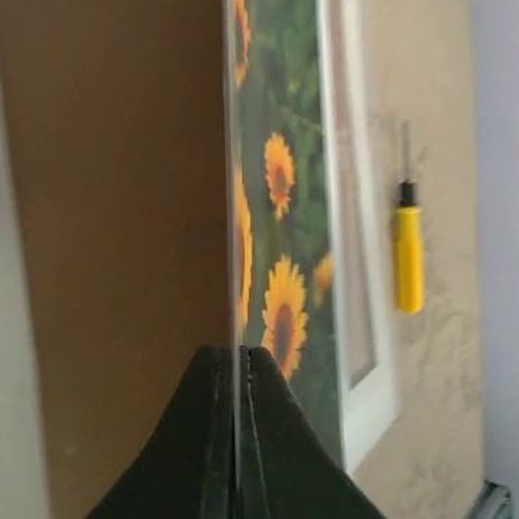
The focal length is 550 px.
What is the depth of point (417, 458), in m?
0.440
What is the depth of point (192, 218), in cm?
23.7
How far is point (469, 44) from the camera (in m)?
0.605
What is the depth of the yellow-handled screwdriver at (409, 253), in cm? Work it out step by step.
True span ≈ 13.5 cm
Edge pixels: (409, 146), (409, 314)
Apparent span = 314 - 146 = 168 px
Depth = focal length × true span / apparent span = 550 × 13.5 / 168 = 44.2 cm
